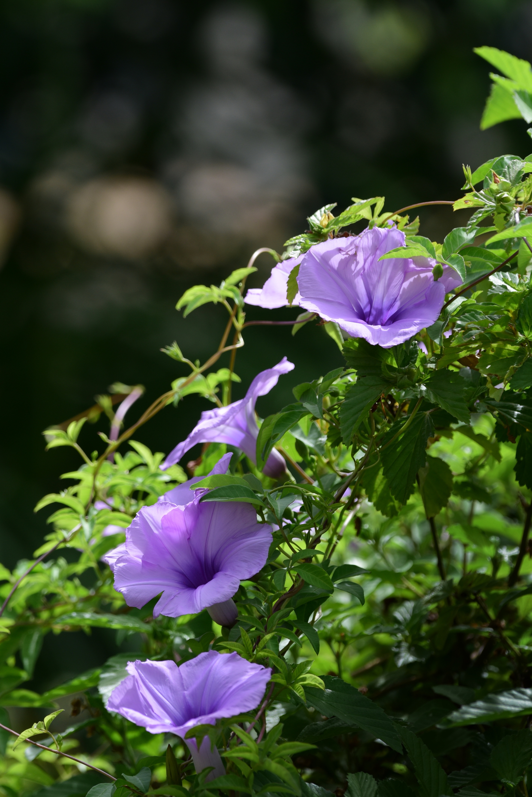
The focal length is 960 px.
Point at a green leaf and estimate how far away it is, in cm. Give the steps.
Pixel: (353, 709)
Edges: (308, 686), (401, 744)
Apparent size = sqrt((401 - 308)**2 + (744 - 686)**2) = 110 px
Actual size ~ 5.0 cm
Depth = focal length * actual size / apparent size = 960 * 5.0 / 110 = 43.6 cm
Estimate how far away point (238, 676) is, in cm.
38.6
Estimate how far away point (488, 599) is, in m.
0.560
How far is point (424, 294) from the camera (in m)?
0.444
